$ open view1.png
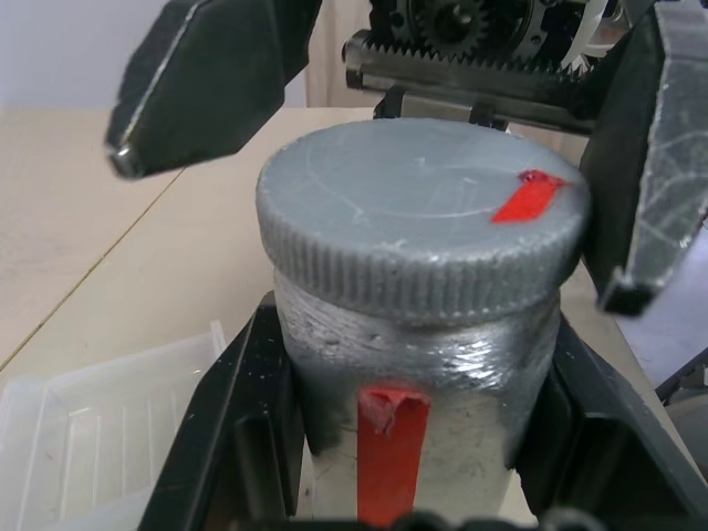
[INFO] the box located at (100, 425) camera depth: 230 millimetres
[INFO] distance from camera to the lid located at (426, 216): 53 millimetres
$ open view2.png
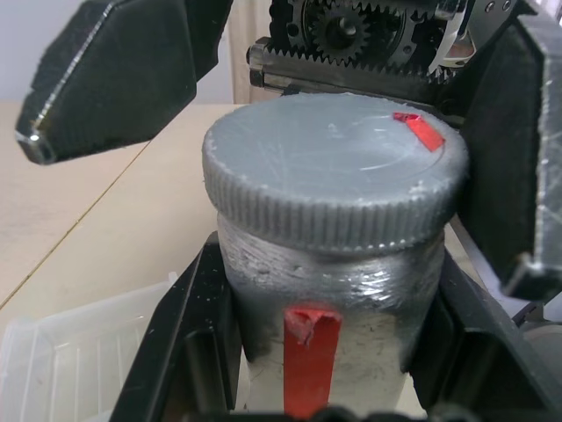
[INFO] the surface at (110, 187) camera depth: 411 millimetres
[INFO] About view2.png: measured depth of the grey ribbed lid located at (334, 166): 55 millimetres
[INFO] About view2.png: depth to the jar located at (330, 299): 57 millimetres
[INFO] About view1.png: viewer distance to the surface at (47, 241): 380 millimetres
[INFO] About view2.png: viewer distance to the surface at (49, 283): 283 millimetres
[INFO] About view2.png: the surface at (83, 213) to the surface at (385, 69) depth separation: 266 millimetres
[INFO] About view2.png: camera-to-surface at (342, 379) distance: 68 millimetres
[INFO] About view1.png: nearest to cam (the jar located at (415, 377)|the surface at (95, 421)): the jar located at (415, 377)
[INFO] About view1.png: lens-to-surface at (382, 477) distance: 67 millimetres
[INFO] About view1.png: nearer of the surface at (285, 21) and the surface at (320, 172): the surface at (320, 172)
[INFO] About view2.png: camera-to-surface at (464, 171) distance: 55 millimetres
